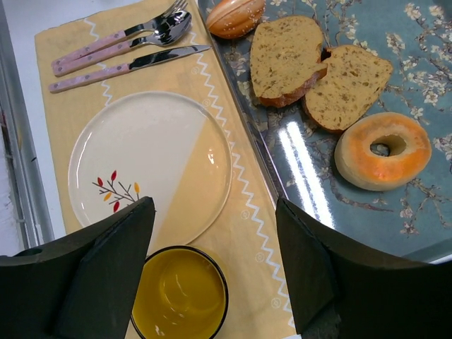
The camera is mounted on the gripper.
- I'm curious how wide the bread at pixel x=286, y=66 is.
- The bread at pixel x=286, y=66: about 3.2 inches.
